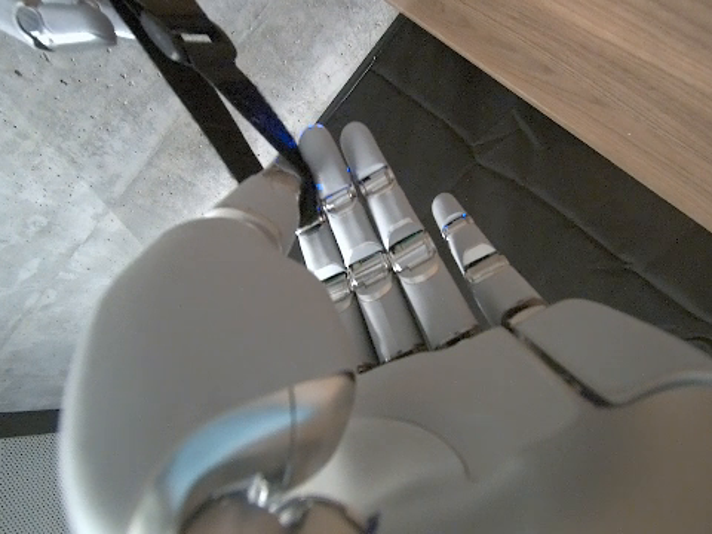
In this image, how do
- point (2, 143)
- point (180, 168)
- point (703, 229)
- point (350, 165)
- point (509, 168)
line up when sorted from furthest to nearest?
point (180, 168)
point (2, 143)
point (509, 168)
point (703, 229)
point (350, 165)

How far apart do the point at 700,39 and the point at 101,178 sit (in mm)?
967

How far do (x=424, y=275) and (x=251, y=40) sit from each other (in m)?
0.78

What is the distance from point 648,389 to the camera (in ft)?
0.17

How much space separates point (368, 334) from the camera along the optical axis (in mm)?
118

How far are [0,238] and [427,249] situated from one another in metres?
1.00

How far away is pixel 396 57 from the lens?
2.409ft

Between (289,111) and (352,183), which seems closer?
(352,183)

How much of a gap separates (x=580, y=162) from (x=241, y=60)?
0.68 m

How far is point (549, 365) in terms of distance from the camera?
0.06 meters

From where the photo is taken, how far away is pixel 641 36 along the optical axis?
0.950 feet

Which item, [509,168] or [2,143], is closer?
[509,168]

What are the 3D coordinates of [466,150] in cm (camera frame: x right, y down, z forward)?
(19.5, -18.7, 57.8)

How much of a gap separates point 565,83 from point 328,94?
0.58 meters

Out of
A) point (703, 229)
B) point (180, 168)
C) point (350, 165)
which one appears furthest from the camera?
point (180, 168)

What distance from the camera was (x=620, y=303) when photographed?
15.60 inches

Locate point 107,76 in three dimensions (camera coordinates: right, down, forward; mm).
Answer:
(-463, -326, 641)

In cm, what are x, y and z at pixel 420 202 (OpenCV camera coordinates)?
(11.9, -10.8, 60.3)

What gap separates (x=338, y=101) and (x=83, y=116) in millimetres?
514

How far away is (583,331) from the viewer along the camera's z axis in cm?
6.5

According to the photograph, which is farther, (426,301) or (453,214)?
(453,214)

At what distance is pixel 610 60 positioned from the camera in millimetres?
333

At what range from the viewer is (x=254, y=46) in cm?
72.4
